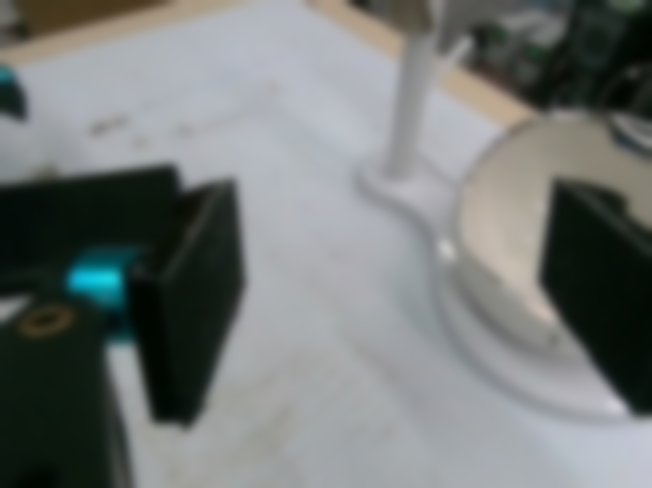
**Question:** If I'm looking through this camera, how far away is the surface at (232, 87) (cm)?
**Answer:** Around 47.8 centimeters.

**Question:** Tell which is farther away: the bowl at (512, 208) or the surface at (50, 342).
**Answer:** The bowl at (512, 208).

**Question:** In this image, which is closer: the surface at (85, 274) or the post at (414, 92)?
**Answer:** The surface at (85, 274).

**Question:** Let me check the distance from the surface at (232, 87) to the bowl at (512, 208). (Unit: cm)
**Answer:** Around 29.4 centimeters.

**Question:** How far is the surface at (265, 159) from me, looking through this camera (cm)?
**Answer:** Around 41.0 centimeters.

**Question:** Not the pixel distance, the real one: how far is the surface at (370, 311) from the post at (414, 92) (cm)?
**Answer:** Around 14.2 centimeters.

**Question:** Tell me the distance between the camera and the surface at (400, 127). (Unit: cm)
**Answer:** Around 34.4 centimeters.

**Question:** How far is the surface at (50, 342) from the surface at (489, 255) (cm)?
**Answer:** Around 25.6 centimeters.

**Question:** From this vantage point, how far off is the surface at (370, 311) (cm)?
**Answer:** Around 31.0 centimeters.

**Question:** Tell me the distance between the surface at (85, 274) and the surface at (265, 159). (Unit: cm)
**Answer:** Around 33.5 centimeters.

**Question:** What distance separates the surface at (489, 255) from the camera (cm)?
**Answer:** Around 28.8 centimeters.

